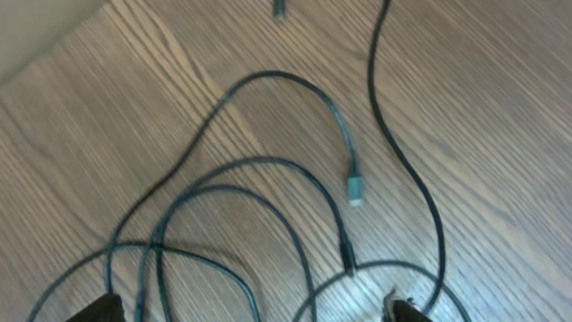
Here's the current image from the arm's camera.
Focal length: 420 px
What's the distance to the point at (271, 243) from the camera position? Answer in mm. Answer in JSON.
Answer: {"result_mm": 363}
Roughly how far is the point at (271, 243) from the point at (18, 261) in the actual scene? Answer in mm. Answer in JSON.
Answer: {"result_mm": 232}
Estimate how far from the lens the point at (18, 261) is. Answer in mm. Answer in JSON.
Answer: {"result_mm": 365}
Looking at this photo, what's the depth of the point at (319, 246)? Answer in mm. Answer in JSON.
Answer: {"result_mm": 361}
